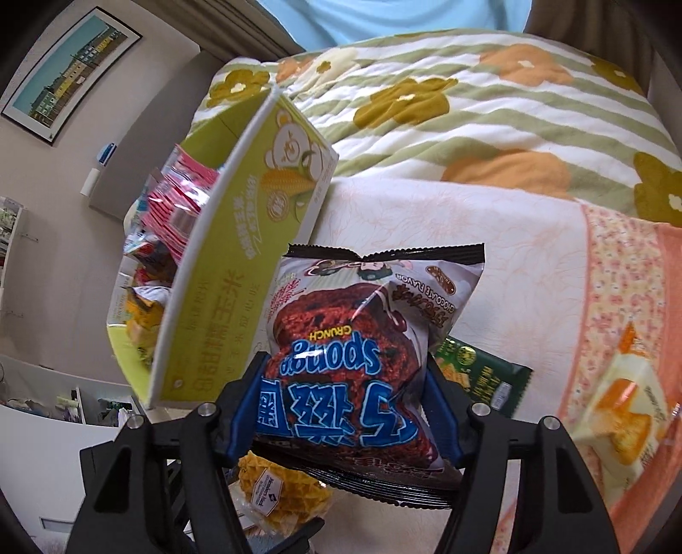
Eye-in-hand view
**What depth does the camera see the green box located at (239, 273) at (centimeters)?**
about 19.0 cm

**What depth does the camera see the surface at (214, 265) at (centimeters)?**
about 16.8 cm

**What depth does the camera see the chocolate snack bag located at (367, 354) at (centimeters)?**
about 8.7 cm

